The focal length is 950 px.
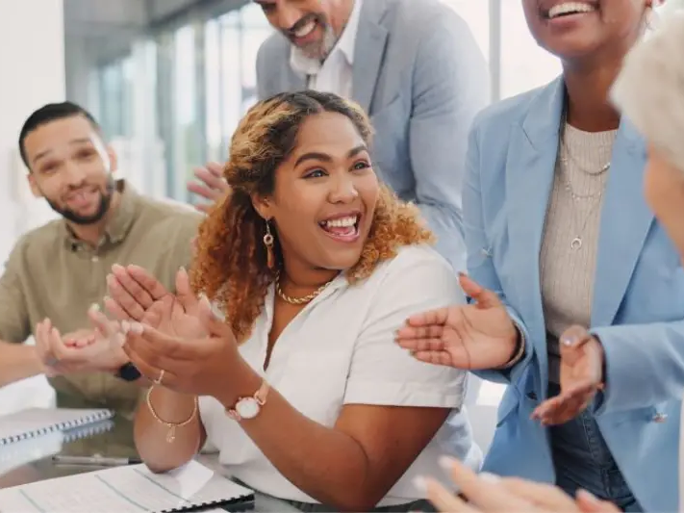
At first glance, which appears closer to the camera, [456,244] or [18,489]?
[18,489]

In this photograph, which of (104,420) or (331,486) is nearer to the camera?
(331,486)

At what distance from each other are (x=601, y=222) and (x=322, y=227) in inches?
22.7

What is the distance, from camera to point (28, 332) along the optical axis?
293 centimetres

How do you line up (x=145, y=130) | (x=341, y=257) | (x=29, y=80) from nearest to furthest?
(x=341, y=257), (x=29, y=80), (x=145, y=130)

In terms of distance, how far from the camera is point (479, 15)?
4208 millimetres

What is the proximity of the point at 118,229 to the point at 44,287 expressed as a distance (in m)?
0.30

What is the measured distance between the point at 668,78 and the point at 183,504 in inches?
38.1

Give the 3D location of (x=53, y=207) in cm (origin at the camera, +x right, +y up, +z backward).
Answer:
(-87, 15, -288)

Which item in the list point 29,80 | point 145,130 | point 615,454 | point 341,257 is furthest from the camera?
point 145,130

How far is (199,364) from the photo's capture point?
1465 millimetres

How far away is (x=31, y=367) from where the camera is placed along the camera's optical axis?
2592 mm

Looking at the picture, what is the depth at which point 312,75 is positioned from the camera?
2.66m

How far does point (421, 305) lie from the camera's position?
1866mm

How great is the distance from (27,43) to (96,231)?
2.41m

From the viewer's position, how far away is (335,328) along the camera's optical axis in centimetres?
188

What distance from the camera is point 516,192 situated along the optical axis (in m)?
1.78

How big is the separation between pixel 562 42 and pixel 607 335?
51 centimetres

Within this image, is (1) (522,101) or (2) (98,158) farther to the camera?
(2) (98,158)

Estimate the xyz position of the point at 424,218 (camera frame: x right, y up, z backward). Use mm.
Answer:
(209, 95, -2405)

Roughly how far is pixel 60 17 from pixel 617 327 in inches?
164

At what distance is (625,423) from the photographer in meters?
1.61

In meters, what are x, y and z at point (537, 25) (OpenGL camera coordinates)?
(0.34, 0.41, -1.68)
